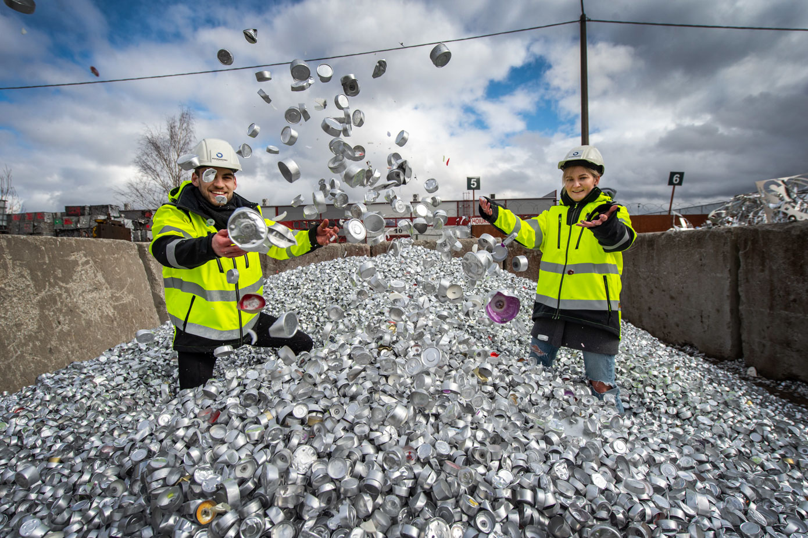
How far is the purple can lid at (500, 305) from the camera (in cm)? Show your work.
Opposite edges: (485, 307), (519, 307)
Physical span ≈ 26.9 cm
Span in pixels = 519 - 485 = 34 px
Focal length ≈ 370 px
Distance = focal length * physical span / span in pixels = 370 * 26.9 / 34 = 292.7 cm
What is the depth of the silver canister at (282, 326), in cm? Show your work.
Opposite edges: (268, 328), (299, 328)
Physical span ≈ 19.8 cm
Span in pixels = 299 - 268 = 31 px
Distance = focal length * physical span / span in pixels = 370 * 19.8 / 31 = 236.3 cm
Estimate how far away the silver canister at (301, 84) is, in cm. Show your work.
Opposite edges: (290, 88), (314, 81)
Physical span ≈ 20.9 cm
Span in pixels = sqrt((314 - 290)^2 + (88 - 81)^2) = 25 px
Distance = focal length * physical span / span in pixels = 370 * 20.9 / 25 = 309.3 cm
